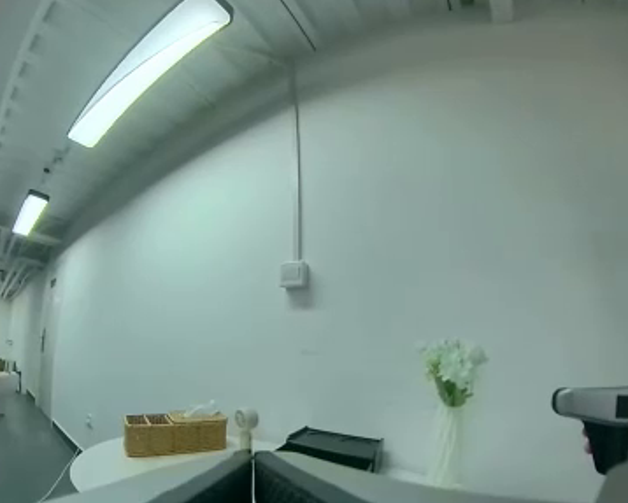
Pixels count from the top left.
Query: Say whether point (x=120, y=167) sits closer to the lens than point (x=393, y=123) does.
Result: no
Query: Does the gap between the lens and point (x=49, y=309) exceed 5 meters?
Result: no
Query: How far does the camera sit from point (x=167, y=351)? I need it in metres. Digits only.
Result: 1.127
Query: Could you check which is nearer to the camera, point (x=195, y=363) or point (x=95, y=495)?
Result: point (x=95, y=495)
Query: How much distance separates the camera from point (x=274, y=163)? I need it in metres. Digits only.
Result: 1.195
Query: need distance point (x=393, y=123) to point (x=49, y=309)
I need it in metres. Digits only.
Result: 4.475
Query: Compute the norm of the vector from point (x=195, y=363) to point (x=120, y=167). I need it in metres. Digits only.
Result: 2.169
